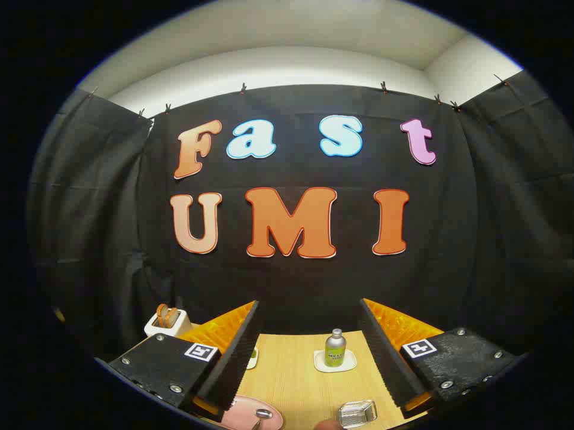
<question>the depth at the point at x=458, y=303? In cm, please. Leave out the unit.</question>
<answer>63.7</answer>
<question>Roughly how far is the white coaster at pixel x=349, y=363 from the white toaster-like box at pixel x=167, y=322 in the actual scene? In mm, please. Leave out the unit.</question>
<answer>604</answer>
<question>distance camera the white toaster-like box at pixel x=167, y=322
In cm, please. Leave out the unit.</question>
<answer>44.6</answer>
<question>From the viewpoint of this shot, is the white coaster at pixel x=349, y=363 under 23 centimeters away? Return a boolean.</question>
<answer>false</answer>
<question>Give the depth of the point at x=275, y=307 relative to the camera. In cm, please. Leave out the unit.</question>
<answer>76.6</answer>
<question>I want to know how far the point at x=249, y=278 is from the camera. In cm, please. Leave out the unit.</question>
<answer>78.6</answer>
